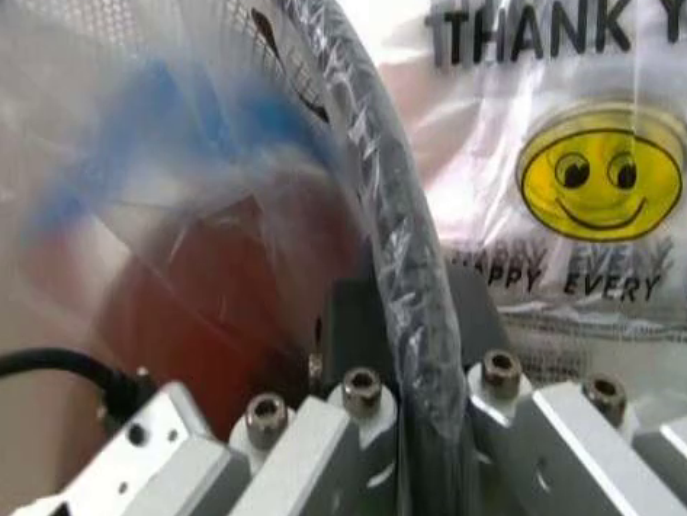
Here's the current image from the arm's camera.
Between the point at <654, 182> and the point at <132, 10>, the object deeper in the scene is the point at <654, 182>.
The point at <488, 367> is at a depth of 9.1 centimetres.
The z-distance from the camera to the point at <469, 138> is 37.4 centimetres.
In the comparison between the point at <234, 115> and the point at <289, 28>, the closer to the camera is the point at <289, 28>.
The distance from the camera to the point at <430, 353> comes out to 9.1 centimetres.
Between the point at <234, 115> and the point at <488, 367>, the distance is 11.8 centimetres.
